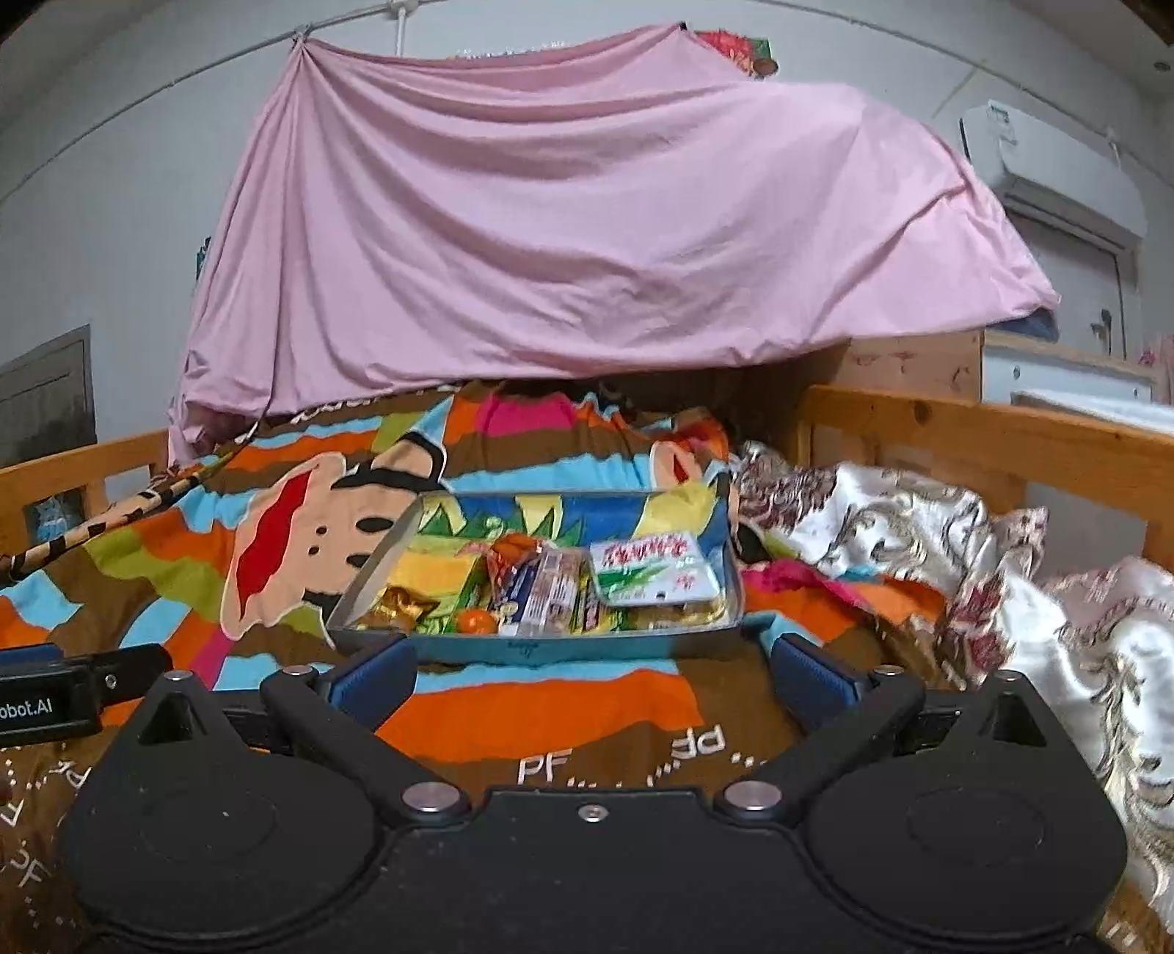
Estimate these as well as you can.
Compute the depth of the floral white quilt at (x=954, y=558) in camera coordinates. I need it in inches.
approximately 13.7 inches

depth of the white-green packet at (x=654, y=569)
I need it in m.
approximately 0.452 metres

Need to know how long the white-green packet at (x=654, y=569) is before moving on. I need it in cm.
approximately 9.9 centimetres

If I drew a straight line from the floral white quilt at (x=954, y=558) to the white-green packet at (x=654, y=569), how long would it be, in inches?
approximately 9.7 inches

